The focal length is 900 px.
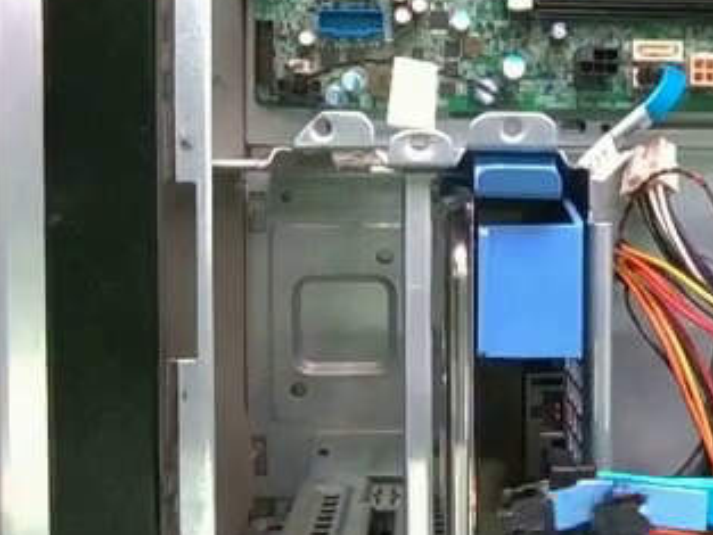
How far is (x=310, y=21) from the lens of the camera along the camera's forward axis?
31.4 centimetres

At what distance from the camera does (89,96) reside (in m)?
0.163

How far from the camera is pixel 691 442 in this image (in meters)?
0.330

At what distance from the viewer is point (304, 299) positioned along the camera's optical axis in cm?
34.1

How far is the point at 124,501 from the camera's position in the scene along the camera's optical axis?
17.0cm

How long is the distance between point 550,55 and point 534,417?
16.6 cm

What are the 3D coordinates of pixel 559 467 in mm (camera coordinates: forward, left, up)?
(182, -41, -41)

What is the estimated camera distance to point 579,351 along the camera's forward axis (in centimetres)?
17.8

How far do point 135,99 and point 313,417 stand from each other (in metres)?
0.201

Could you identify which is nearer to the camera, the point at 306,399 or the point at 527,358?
the point at 527,358

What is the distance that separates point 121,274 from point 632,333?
0.718ft

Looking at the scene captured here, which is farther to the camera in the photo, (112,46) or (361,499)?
(361,499)

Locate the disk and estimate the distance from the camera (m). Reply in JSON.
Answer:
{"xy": [527, 287], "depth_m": 0.177}

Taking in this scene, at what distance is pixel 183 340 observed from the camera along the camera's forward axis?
0.172 metres

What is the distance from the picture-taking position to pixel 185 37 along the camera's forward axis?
16.7 cm

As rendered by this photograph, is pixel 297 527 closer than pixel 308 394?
Yes

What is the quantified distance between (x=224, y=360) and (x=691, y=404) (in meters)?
0.146

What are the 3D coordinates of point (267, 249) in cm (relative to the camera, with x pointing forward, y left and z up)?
(33.9, 3.1, 0.7)
